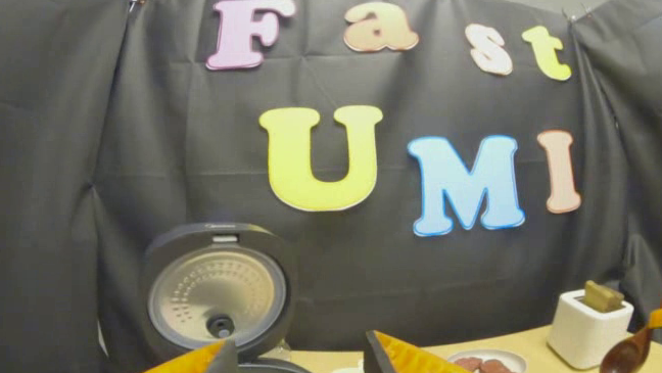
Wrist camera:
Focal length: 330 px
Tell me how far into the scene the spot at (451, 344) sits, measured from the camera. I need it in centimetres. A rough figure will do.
It's roughly 83 cm from the lens.
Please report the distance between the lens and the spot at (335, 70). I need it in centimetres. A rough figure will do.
The depth is 96 cm.
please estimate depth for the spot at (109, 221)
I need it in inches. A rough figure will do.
33 in or so.
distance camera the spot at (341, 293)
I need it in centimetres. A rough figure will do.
Approximately 88 cm.
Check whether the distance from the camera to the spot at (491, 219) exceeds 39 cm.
yes
